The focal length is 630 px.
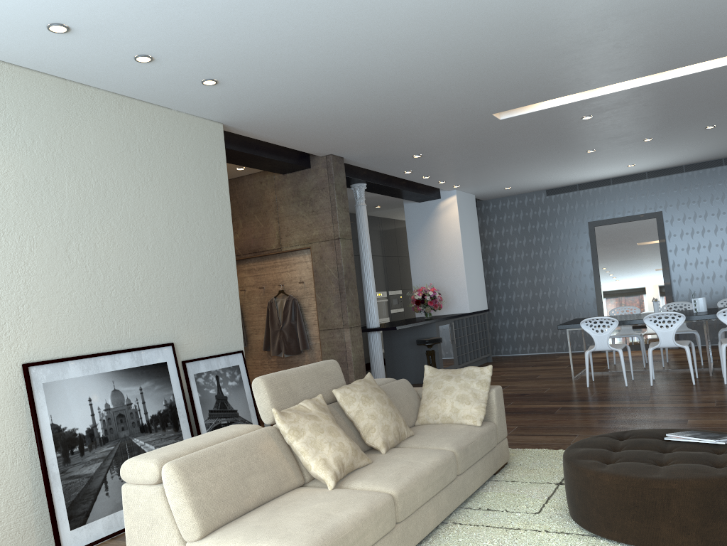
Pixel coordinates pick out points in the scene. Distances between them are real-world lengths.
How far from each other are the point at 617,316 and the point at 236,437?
22.6 feet

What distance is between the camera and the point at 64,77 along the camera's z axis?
4230 mm

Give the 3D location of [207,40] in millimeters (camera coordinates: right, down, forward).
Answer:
(-962, -1436, 3887)

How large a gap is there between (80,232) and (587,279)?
9158mm

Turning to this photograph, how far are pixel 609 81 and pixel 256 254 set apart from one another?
171 inches

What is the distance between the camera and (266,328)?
7654 millimetres

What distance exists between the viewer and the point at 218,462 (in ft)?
9.47

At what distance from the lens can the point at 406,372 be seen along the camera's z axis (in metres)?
9.50

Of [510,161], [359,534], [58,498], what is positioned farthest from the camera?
[510,161]

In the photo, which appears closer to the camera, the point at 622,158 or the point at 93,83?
the point at 93,83

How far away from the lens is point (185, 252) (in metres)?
5.03

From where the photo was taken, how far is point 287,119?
568 centimetres

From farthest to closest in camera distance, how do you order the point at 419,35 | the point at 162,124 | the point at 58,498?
the point at 162,124 → the point at 419,35 → the point at 58,498

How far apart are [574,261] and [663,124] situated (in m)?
4.22

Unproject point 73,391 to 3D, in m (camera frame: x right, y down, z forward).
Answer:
(-1.83, 0.75, 3.98)

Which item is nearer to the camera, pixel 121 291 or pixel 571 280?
pixel 121 291

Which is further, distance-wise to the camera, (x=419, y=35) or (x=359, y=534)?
(x=419, y=35)

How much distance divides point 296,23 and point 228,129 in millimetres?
2180

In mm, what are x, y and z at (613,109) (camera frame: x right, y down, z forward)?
(2578, -1686, 6486)

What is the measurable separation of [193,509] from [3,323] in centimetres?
189

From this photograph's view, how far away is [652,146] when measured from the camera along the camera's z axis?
8603 millimetres

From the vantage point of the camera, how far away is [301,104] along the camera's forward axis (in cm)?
529

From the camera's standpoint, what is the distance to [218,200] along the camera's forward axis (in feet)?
17.8
